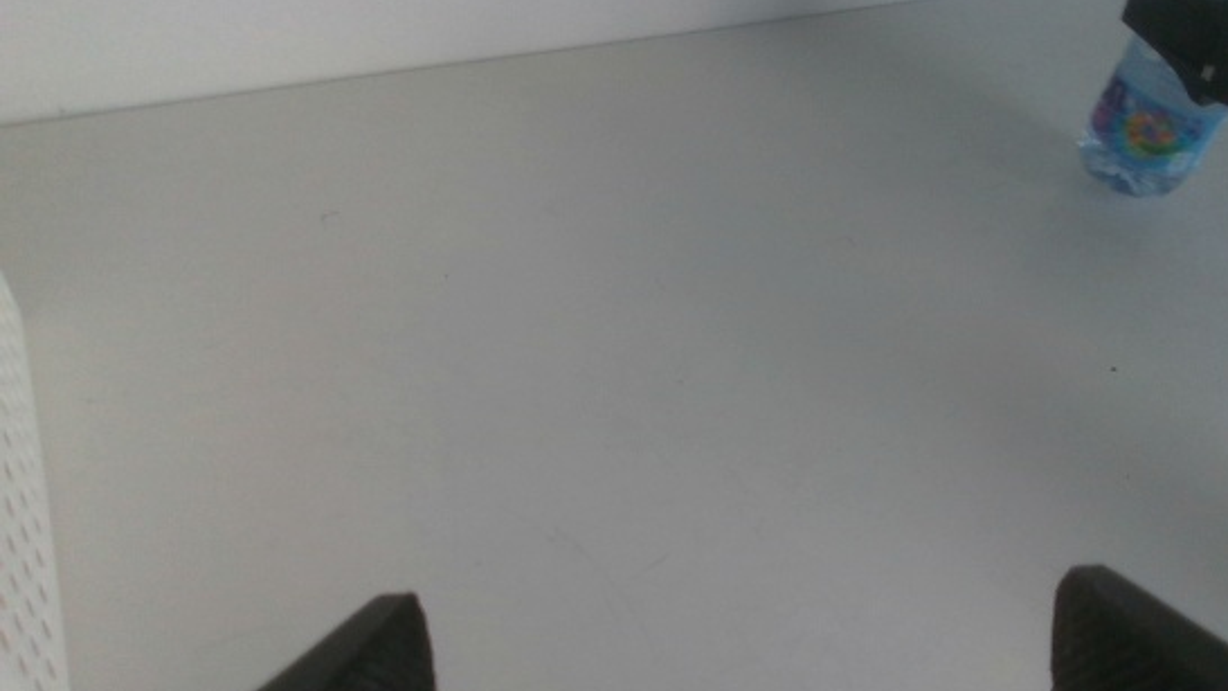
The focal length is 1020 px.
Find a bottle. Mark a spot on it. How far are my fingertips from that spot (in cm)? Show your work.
Where the fingertips would meet: pixel (753, 657), depth ≈ 11.9 cm
Bottle: pixel (1152, 124), depth ≈ 55.3 cm
Forward = object depth - fingertip depth = 55.3 - 11.9 = 43.4 cm
Right of the fingertips ≈ 23.0 cm
Down from the fingertips ≈ -17.6 cm
Distance = √(forward² + right² + down²) = √(43.4² + 23.0² + (-17.6)²) = 52.2 cm
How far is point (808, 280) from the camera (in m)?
0.541
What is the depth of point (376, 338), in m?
0.479
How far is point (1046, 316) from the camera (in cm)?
54.0
